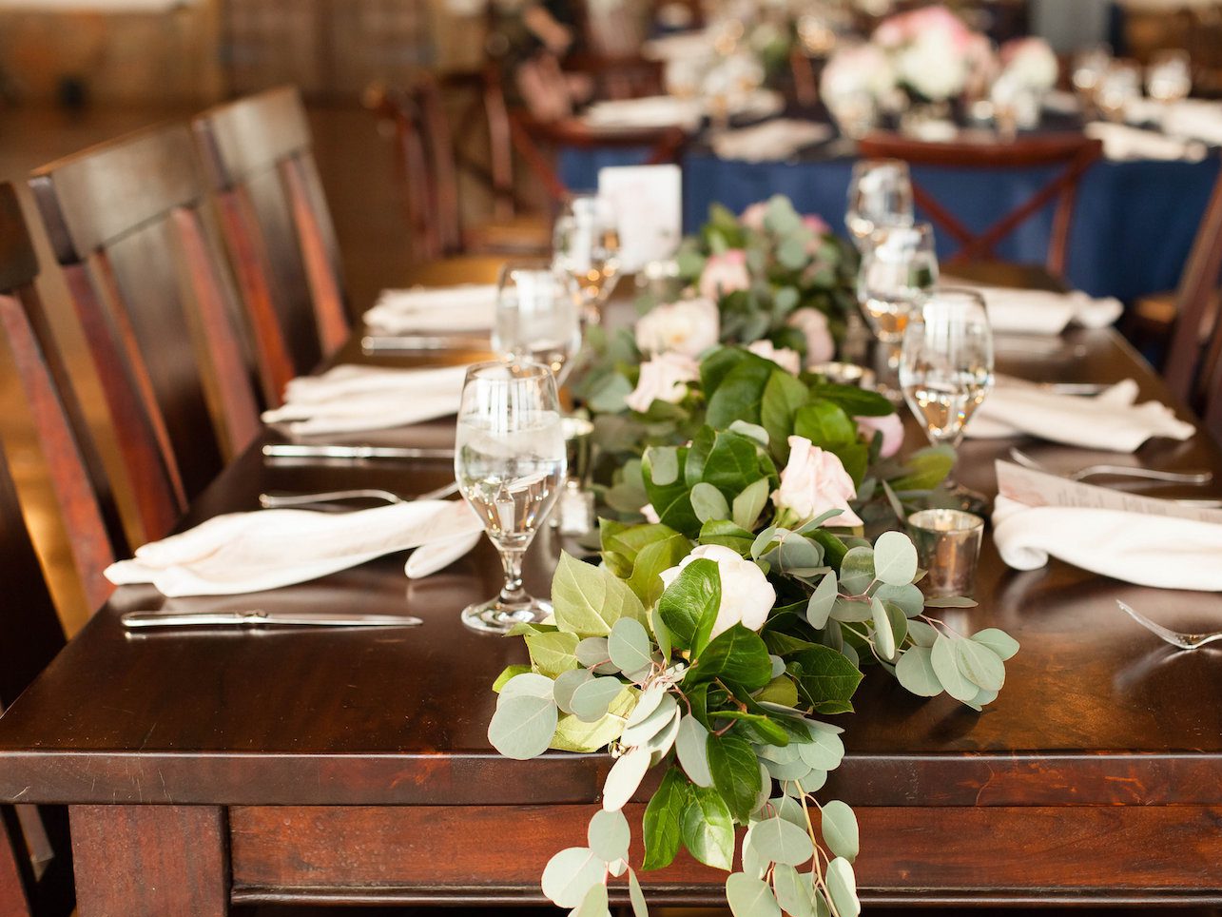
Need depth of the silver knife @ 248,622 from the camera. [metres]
1.64 metres.
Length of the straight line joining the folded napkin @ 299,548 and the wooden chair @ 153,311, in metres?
0.73 metres.
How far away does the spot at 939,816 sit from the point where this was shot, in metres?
1.48 metres.
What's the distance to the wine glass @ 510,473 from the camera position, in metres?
1.57 metres.
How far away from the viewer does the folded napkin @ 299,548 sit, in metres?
1.76 metres.
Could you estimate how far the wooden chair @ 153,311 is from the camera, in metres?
2.38 metres.
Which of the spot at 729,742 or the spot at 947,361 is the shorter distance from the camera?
The spot at 729,742.
